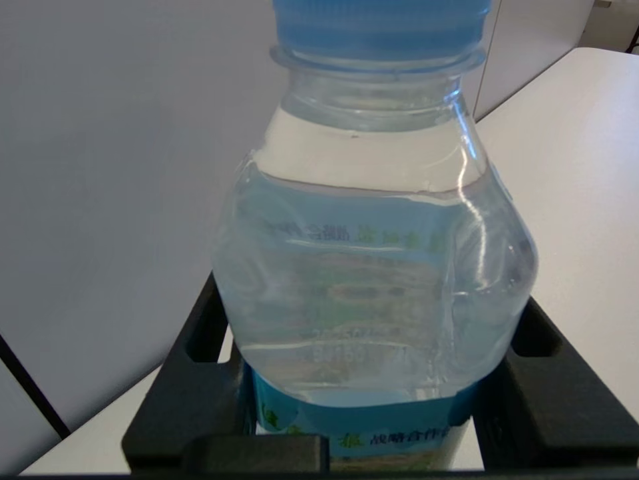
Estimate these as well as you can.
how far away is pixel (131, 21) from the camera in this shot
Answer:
14.2 cm.
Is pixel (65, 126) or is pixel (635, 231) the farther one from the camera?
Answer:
Pixel (635, 231).
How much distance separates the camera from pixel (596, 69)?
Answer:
59.4 cm.
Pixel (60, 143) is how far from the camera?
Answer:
14.1 cm.
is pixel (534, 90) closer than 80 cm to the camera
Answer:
Yes.
